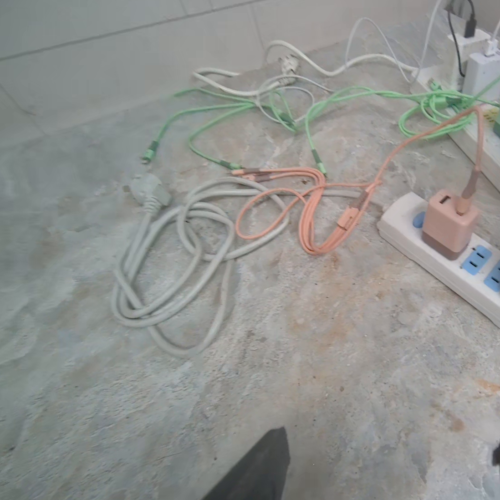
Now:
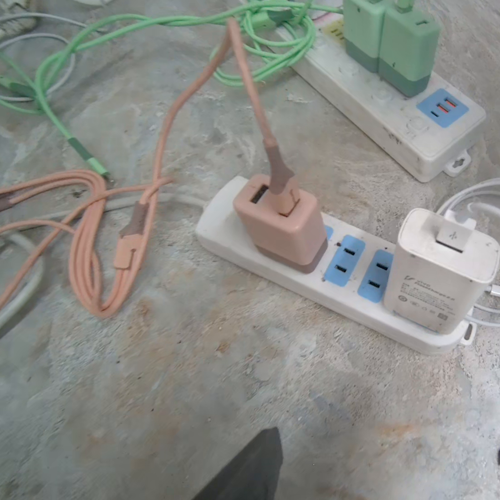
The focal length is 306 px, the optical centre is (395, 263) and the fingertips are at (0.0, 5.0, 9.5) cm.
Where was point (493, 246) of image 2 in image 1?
out of view
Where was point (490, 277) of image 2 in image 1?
out of view
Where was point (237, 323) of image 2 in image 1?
[390, 283]
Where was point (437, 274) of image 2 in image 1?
out of view
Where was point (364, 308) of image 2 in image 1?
[487, 292]
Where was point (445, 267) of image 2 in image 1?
out of view
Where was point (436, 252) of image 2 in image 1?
out of view
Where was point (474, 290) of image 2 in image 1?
out of view
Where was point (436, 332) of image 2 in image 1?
out of view
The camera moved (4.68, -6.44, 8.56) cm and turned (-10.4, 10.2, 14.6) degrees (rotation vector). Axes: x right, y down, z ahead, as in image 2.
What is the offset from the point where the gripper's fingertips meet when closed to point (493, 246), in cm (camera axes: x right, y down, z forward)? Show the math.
Match in image 1: out of view, so can't triangulate
Estimated depth ≈ 14.5 cm
Right of the camera = (x - centre x) × depth / focal length = (493 - 395) × 14.5 / 306 = 4.6 cm
Down from the camera = (y - centre y) × depth / focal length = (246 - 263) × 14.5 / 306 = -0.8 cm
From the fingertips = (right, down, depth) - fingertips = (4.6, -0.8, 14.5) - (0.0, 5.0, 9.5) = (4.6, -5.8, 5.0) cm
Would the fingertips close on that exact spot? no
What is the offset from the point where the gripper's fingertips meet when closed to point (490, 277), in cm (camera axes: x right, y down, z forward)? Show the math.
Match in image 1: out of view, so can't triangulate
Estimated depth ≈ 13.9 cm
Right of the camera = (x - centre x) × depth / focal length = (490 - 395) × 13.9 / 306 = 4.3 cm
Down from the camera = (y - centre y) × depth / focal length = (277 - 263) × 13.9 / 306 = 0.6 cm
From the fingertips = (right, down, depth) - fingertips = (4.3, 0.6, 13.9) - (0.0, 5.0, 9.5) = (4.3, -4.4, 4.4) cm
Would the fingertips close on that exact spot? no
